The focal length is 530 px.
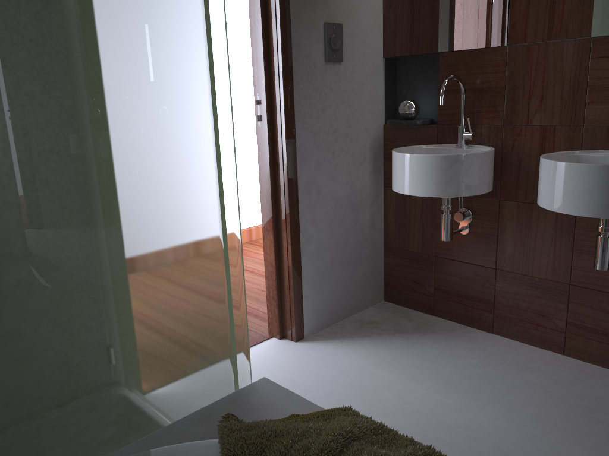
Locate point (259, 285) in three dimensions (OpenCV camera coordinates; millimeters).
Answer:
(-272, 348, 3197)

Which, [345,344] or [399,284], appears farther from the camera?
[399,284]

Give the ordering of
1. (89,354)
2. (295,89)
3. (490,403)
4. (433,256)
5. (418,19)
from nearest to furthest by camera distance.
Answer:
(89,354)
(490,403)
(295,89)
(418,19)
(433,256)

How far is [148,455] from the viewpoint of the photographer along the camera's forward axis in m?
0.95

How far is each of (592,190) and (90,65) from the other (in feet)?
4.79

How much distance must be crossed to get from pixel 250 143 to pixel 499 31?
2284 mm

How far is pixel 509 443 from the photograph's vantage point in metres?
1.69

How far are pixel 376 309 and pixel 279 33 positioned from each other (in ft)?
4.80

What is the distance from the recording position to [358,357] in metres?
2.28

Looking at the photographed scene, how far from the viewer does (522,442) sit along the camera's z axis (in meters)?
1.69

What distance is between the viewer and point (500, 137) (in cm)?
223

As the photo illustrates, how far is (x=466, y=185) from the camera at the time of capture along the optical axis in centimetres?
204

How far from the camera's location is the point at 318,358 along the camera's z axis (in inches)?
90.0

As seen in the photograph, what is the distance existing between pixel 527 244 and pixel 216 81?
1.66 meters

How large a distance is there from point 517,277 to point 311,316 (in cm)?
94

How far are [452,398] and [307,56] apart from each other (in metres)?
1.49

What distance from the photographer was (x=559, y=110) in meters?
2.04

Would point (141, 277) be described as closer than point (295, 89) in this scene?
Yes

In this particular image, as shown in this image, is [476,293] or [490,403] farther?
[476,293]

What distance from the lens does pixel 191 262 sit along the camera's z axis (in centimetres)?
109

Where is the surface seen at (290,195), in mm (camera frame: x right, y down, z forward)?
(-60, -140, 2282)

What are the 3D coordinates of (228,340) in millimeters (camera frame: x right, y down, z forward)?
(-173, 255, 1194)

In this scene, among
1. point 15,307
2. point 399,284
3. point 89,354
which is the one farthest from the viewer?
point 399,284
